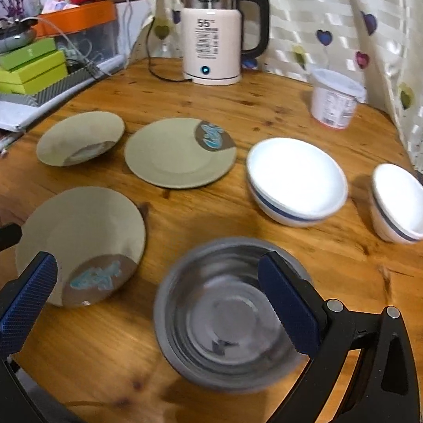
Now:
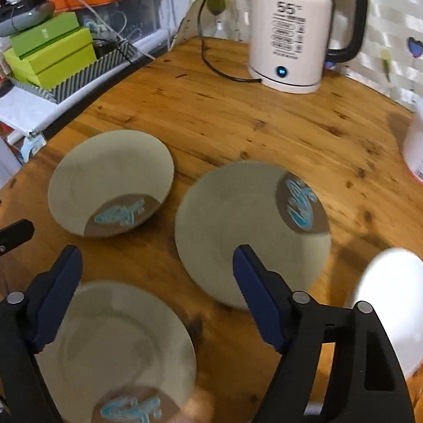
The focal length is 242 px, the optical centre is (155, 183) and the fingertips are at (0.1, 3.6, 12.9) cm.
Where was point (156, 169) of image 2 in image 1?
[112, 128]
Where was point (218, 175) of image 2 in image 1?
[154, 126]
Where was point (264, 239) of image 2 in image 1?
[187, 156]
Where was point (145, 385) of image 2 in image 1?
[107, 254]
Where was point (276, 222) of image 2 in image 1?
[195, 147]
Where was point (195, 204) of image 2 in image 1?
[138, 141]
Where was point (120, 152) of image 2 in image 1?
[87, 123]
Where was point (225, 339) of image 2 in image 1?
[166, 216]
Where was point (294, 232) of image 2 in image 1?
[208, 151]
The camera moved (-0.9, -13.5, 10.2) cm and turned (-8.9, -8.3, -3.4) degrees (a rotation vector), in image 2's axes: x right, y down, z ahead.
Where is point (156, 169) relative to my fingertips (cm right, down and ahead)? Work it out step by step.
Same point in image 1: (112, 128)
Lens distortion: small
Corrected for the turn = (112, 128) rotated by (8.9, 8.3, 3.4) degrees = (151, 86)
Shift in y = 86 − 169 = -83 px
Pixels from centre = 86 − 183 = -97 px
Depth = (focal length × move down − pixels from centre × move ahead) ÷ shift = (242 × (-13.5) − (-97) × 10.2) ÷ (-83) = (-3267 − (-989.4)) ÷ (-83) = -2277.6 ÷ (-83) = 27.4 cm
Right of the camera = (x − centre x) × depth ÷ focal length = (156 − 155) × 27.4 ÷ 242 = 0.1 cm
Down from the camera = (y − centre y) × depth ÷ focal length = (169 − 183) × 27.4 ÷ 242 = -1.6 cm
Offset = (right, down, depth) − fingertips = (0.1, -1.6, 27.4) − (0.1, 3.6, 12.9) = (0.0, -5.2, 14.5) cm
Would the fingertips close on that exact spot? no
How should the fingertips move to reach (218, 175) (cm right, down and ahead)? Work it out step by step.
Same point in image 1: (154, 126)
Lens distortion: small
Corrected for the turn = (154, 126) rotated by (8.9, 8.3, 3.4) degrees = (195, 85)
Shift in y = 85 − 175 = -90 px
Pixels from centre = 85 − 183 = -98 px
Depth = (focal length × move down − pixels from centre × move ahead) ÷ shift = (242 × (-13.5) − (-98) × 10.2) ÷ (-90) = (-3267 − (-999.6)) ÷ (-90) = -2267.4 ÷ (-90) = 25.2 cm
Right of the camera = (x − centre x) × depth ÷ focal length = (218 − 155) × 25.2 ÷ 242 = 6.6 cm
Down from the camera = (y − centre y) × depth ÷ focal length = (175 − 183) × 25.2 ÷ 242 = -0.8 cm
Offset = (right, down, depth) − fingertips = (6.6, -0.8, 25.2) − (0.1, 3.6, 12.9) = (6.5, -4.4, 12.3) cm
Would the fingertips close on that exact spot? no
